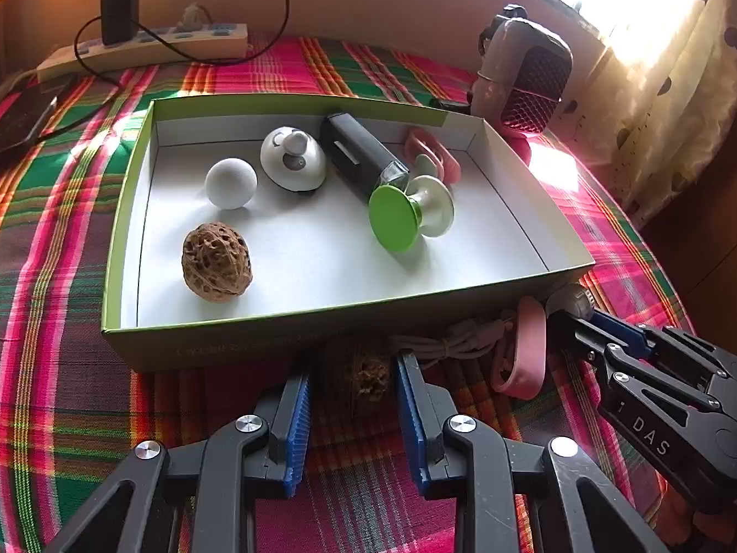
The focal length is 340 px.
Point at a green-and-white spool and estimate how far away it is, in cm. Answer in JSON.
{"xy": [409, 216], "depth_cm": 15.1}
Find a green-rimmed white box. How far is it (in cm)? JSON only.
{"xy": [145, 208], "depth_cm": 14.4}
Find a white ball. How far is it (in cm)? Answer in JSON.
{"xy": [231, 184], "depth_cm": 14.9}
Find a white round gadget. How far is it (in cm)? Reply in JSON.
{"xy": [292, 158], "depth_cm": 16.9}
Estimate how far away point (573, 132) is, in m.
0.59
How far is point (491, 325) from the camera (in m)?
0.14
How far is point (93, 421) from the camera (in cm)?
8.9
